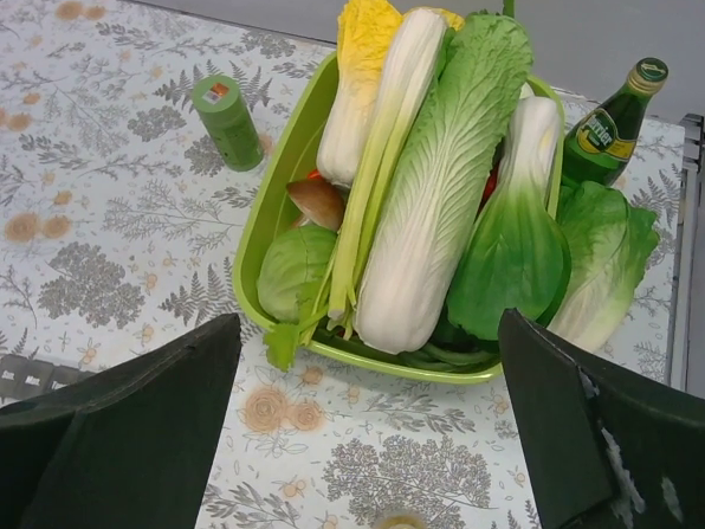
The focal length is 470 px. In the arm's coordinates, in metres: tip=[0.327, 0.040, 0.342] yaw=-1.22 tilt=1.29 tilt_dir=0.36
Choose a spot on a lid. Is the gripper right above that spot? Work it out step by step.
Lid: pixel (648, 76)
Spot straight below the gripper: (380, 421)
Error right in the picture ≈ 0.214 m
Error up in the picture ≈ 0.242 m
Picture right, in the arm's axes = (cos(yaw), sin(yaw)) = (cos(-1.22), sin(-1.22)) = (0.344, -0.939)
Picture up, in the arm's axes = (-sin(yaw), cos(yaw)) = (0.939, 0.344)
Move = error right * picture right + error up * picture up = 0.214 * (0.344, -0.939) + 0.242 * (0.939, 0.344) = (0.301, -0.118) m
Goal = tip + move = (0.327, 0.040) + (0.301, -0.118) = (0.628, -0.078) m
Distance to move = sqrt(0.301^2 + (-0.118)^2) = 0.323 m
Lined up (within 0.02 m)? 0.323 >= 0.02, so no
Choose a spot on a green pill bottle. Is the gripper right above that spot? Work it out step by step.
Green pill bottle: pixel (217, 98)
Spot straight below the gripper: (380, 421)
Error right in the picture ≈ -0.165 m
Error up in the picture ≈ 0.300 m
Picture right, in the arm's axes = (cos(yaw), sin(yaw)) = (cos(-1.22), sin(-1.22)) = (0.344, -0.939)
Picture up, in the arm's axes = (-sin(yaw), cos(yaw)) = (0.939, 0.344)
Move = error right * picture right + error up * picture up = -0.165 * (0.344, -0.939) + 0.300 * (0.939, 0.344) = (0.225, 0.258) m
Goal = tip + move = (0.327, 0.040) + (0.225, 0.258) = (0.552, 0.298) m
Distance to move = sqrt(0.225^2 + 0.258^2) = 0.342 m
Lined up (within 0.02 m)? 0.342 >= 0.02, so no
